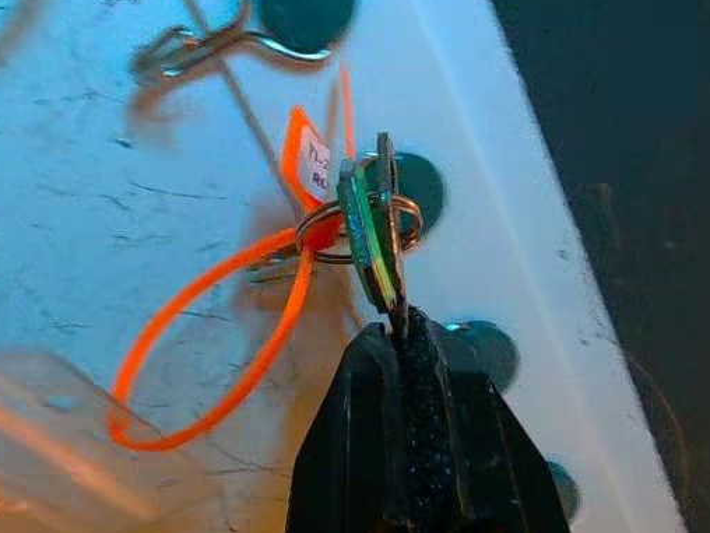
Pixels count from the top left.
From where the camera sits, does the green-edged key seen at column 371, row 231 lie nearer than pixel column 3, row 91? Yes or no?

yes

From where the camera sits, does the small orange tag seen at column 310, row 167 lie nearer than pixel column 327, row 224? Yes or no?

no

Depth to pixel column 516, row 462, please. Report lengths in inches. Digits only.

3.0

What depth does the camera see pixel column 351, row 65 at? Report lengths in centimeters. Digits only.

12.7

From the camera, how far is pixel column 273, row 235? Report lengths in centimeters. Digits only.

13.2

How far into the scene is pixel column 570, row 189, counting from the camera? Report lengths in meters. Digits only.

0.149

